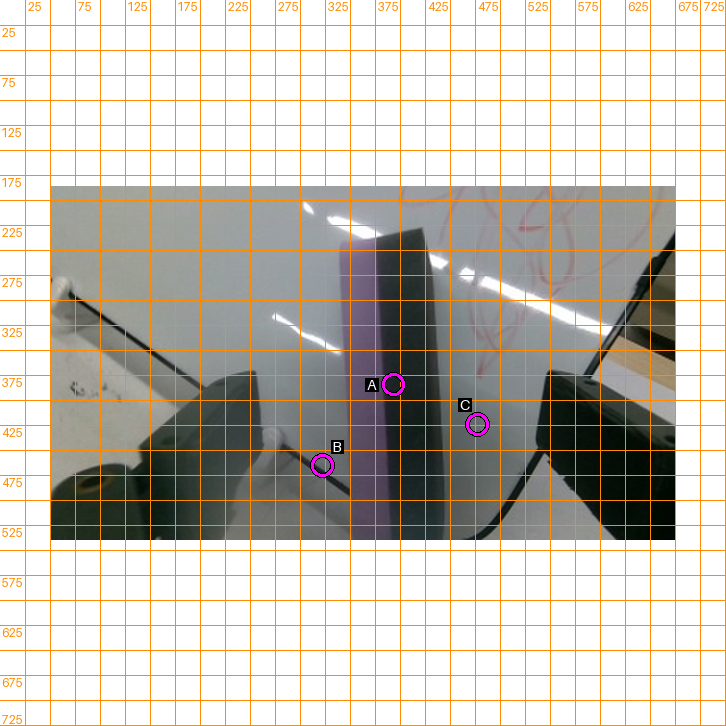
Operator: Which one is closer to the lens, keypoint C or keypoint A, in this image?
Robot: keypoint A
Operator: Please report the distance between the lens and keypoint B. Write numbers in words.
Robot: sixteen centimetres
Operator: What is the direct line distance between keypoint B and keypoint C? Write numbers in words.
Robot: seven centimetres
